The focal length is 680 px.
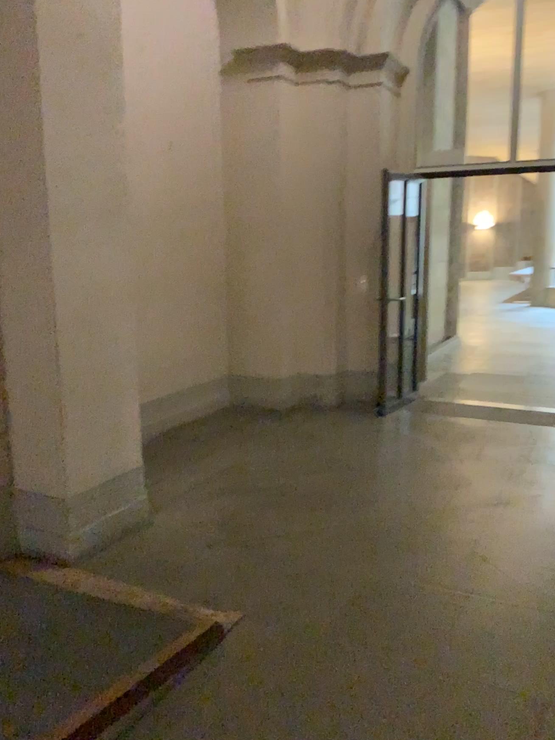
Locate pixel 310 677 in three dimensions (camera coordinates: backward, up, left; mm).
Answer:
(-2414, -1089, -118)

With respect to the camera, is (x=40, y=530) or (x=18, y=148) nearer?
(x=18, y=148)

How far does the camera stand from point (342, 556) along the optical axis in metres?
3.35

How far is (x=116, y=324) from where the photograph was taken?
3.44 metres

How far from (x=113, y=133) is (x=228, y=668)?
245 cm

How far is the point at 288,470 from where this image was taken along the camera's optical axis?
15.0 feet

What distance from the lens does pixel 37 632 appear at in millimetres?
2621

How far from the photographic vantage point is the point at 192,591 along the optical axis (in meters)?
3.01

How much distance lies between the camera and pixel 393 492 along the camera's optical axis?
164 inches

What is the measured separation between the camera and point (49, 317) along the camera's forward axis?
3100 millimetres

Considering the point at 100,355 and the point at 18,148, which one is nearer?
the point at 18,148

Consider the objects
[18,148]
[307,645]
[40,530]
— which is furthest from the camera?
[40,530]

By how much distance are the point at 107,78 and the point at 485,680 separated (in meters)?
3.03

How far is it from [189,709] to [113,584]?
2.82 ft

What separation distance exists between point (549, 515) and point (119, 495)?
7.79 feet

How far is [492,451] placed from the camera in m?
4.88

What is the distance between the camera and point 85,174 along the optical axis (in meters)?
3.17

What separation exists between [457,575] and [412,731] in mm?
1083

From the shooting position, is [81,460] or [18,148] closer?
[18,148]

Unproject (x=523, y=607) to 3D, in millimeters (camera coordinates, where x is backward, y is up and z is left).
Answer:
(-2858, -1000, -1039)

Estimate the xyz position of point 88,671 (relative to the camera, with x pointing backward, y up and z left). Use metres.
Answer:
(-2.36, -1.04, 0.65)

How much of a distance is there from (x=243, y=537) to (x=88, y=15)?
2629 mm

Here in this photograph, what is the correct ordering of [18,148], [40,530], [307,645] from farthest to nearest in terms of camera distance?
[40,530]
[18,148]
[307,645]
